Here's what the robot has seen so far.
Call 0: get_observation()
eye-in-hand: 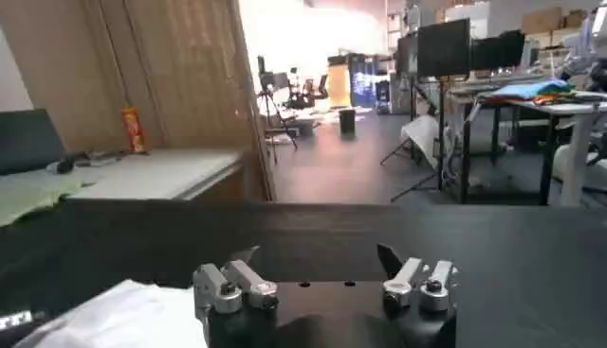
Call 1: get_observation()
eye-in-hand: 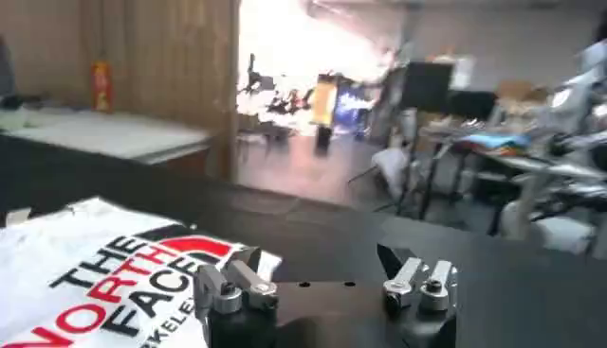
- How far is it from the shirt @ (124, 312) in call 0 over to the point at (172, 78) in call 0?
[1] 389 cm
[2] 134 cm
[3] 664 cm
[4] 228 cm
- [2]
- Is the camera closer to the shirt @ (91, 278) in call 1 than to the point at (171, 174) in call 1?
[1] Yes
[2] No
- [1]
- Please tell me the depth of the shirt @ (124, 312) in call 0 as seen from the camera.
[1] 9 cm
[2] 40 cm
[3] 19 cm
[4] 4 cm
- [2]
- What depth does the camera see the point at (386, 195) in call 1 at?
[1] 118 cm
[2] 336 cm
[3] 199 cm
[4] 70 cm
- [2]
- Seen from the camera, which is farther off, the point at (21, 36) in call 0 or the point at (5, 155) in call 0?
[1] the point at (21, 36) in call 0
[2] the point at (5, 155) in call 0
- [1]
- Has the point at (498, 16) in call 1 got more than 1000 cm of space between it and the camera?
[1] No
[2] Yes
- [1]
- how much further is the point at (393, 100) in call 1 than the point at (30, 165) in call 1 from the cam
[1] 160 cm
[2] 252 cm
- [2]
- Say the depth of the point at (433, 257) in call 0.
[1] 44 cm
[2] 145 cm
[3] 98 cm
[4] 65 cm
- [1]
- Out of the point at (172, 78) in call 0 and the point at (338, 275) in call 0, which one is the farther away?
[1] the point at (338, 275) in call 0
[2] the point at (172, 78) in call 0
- [2]
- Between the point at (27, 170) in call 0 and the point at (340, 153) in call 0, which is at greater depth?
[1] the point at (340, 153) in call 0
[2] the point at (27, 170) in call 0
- [1]
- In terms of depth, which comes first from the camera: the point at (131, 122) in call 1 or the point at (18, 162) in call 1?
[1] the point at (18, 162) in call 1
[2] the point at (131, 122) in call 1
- [1]
